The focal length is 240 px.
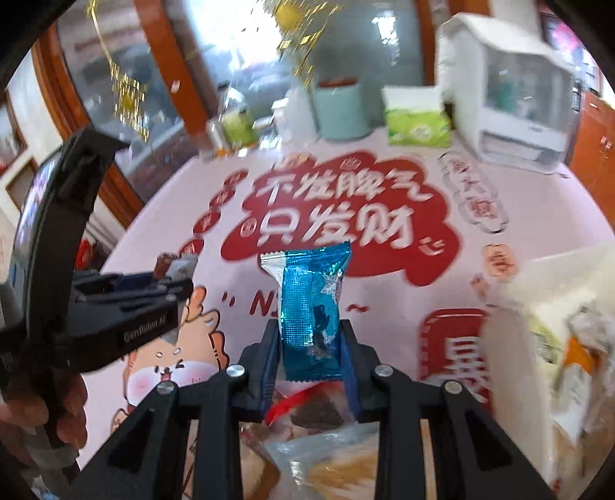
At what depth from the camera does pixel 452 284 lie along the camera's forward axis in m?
0.213

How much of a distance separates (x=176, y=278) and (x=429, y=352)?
226 millimetres

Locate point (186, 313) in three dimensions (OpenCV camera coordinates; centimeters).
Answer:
(-15.6, 6.3, 26.8)

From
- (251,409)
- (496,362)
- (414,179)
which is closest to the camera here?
(251,409)

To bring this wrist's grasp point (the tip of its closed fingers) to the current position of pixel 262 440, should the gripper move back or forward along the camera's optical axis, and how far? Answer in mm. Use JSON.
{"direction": "forward", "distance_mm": 26}

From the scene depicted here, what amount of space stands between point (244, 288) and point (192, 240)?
0.160 meters

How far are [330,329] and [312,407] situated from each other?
0.111 meters

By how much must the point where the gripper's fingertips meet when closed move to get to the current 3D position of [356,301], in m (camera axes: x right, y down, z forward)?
(0.047, 0.000, 0.101)

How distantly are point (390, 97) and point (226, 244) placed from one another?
0.430 meters

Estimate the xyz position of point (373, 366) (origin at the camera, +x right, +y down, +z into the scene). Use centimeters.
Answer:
(2.5, 3.9, 8.2)

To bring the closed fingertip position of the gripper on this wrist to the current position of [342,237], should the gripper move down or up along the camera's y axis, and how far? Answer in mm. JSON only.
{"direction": "up", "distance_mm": 70}

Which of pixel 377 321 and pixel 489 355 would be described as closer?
pixel 489 355

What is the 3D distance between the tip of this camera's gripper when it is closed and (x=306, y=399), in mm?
95

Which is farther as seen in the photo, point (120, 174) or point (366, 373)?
point (120, 174)

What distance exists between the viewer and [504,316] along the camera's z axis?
0.521 feet

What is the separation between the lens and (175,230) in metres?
0.394

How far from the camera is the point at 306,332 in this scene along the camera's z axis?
111 mm

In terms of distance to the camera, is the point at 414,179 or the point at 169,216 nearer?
the point at 414,179

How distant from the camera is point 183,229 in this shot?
388 millimetres

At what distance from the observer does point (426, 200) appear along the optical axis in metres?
0.294

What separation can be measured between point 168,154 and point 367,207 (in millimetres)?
1587

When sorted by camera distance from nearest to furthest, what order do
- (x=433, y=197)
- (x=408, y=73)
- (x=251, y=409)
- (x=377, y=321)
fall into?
(x=251, y=409)
(x=377, y=321)
(x=433, y=197)
(x=408, y=73)

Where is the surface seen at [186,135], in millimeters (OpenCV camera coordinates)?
(-916, -968, 1396)

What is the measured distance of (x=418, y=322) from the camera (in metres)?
0.200

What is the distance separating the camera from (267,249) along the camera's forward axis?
0.992ft

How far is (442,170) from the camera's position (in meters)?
0.330

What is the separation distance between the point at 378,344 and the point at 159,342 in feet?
0.859
